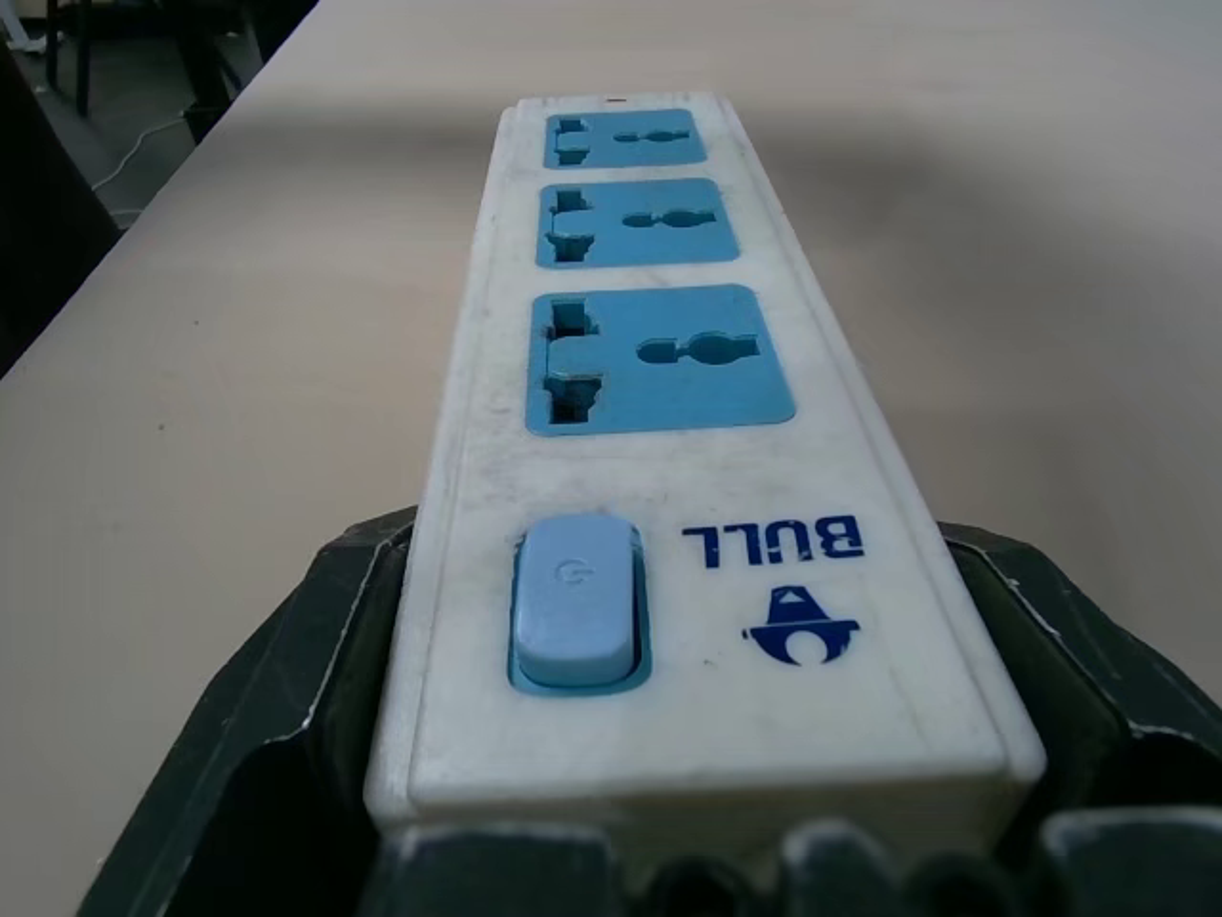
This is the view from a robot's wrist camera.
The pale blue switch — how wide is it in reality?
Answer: 1.0 cm
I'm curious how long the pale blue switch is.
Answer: 1.6 cm
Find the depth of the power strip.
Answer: 6.7 cm
